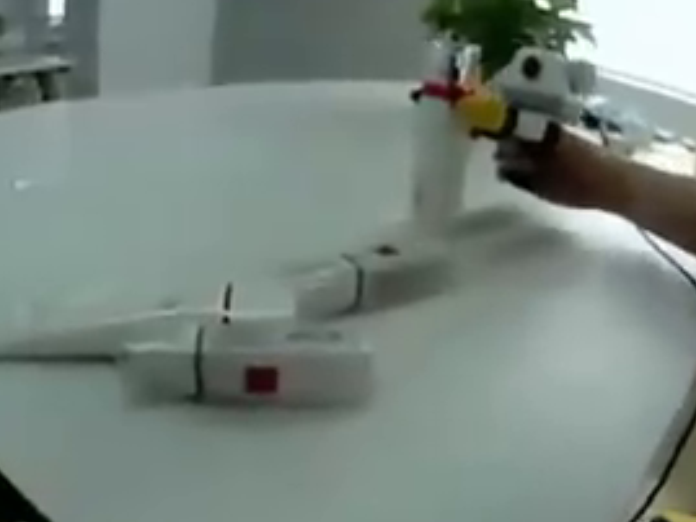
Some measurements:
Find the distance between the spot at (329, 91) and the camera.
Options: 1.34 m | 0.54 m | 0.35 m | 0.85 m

1.34 m

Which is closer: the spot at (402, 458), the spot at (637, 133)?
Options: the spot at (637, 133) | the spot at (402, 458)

the spot at (402, 458)

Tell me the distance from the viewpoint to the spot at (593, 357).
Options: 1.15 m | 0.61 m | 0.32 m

0.32 m

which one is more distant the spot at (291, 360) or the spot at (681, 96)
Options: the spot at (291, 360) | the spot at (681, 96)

the spot at (681, 96)

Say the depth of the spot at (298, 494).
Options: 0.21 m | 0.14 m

0.21 m

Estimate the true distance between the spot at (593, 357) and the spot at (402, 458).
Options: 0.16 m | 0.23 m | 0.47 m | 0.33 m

0.16 m

